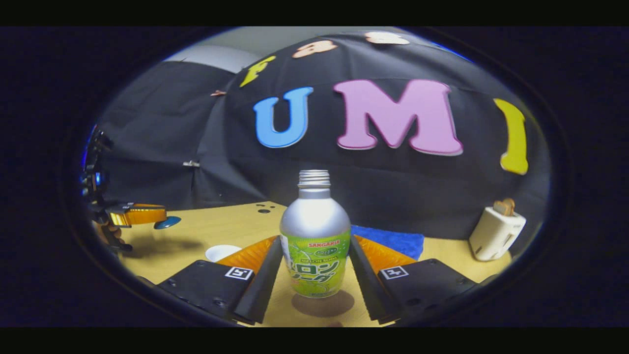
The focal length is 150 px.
Work out how far point (x=342, y=134) is from point (x=231, y=264). Use centimeters. A rough figure will do. 45
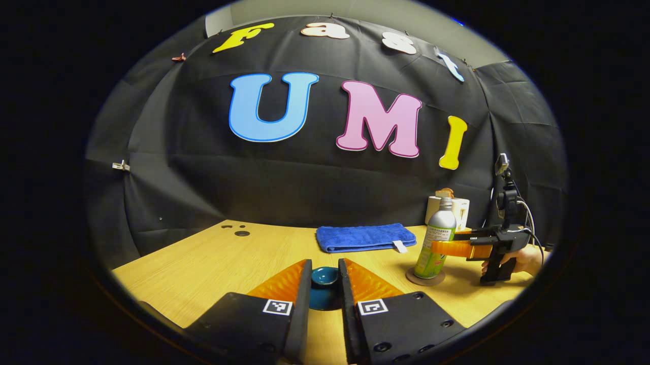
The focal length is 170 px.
Work out how far point (x=339, y=138) is from the teacup lid at (x=325, y=278). Use centimeters. A rough figure will do. 57
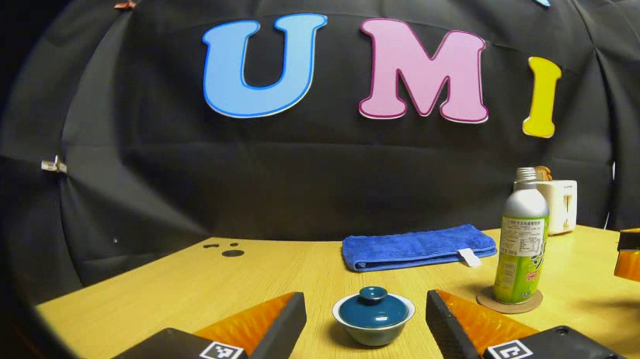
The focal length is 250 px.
Work out how far point (x=401, y=14) is from the dark teal lid at (x=373, y=307). Use centimeters. A rough figure will do. 82
